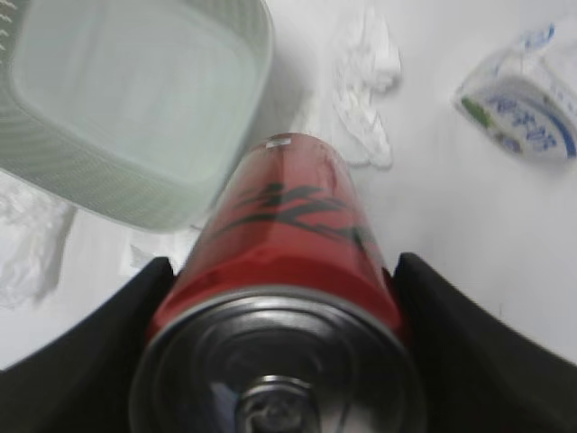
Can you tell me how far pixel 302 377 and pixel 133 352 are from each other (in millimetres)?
34

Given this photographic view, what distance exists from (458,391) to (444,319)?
13mm

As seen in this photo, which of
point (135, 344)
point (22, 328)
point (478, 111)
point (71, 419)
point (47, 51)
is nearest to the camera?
point (71, 419)

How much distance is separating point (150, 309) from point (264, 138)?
244 mm

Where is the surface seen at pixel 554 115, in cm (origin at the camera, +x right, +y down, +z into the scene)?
(13.6, -4.3, 23.0)

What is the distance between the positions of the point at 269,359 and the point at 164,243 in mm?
272

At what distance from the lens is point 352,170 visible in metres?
0.329

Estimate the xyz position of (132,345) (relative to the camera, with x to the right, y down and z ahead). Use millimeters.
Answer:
(-31, 28, 87)

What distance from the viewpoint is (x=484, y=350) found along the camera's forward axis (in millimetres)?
75

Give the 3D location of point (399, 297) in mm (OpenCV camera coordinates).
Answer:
(27, 24, 108)

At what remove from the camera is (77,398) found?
0.065 meters

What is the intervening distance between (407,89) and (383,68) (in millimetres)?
33

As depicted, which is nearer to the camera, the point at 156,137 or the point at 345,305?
the point at 345,305

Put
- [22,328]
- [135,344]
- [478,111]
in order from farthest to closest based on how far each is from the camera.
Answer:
[22,328] > [478,111] > [135,344]

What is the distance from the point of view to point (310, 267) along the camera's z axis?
81 mm

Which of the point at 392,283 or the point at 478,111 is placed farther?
the point at 478,111

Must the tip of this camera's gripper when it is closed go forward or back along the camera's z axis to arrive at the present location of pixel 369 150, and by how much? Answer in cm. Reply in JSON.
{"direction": "forward", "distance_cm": 20.0}

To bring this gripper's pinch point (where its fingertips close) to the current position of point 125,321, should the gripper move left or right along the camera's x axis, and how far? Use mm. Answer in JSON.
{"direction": "left", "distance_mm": 31}

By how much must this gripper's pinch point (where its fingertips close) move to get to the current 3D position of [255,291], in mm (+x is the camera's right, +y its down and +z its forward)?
(-5, -10, -45)

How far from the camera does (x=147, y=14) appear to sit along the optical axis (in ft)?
1.043

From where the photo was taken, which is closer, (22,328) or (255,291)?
(255,291)

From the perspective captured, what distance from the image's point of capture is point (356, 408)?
8.1 cm

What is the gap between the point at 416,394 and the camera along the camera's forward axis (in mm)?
81

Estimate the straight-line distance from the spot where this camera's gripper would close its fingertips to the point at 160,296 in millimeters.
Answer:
35

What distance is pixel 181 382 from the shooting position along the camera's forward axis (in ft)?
0.266

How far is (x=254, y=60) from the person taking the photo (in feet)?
1.040
